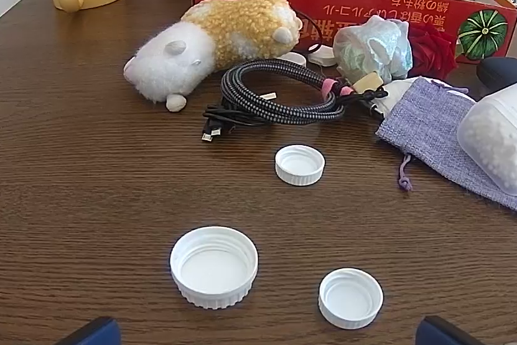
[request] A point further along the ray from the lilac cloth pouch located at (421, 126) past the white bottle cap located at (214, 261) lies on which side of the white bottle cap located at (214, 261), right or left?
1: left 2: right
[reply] 1
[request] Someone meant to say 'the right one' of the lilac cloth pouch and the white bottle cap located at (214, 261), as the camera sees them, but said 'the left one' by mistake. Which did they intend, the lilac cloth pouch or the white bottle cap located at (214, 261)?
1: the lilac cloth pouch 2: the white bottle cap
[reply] 1
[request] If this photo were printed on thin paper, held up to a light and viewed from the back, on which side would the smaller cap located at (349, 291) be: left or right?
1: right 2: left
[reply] 2
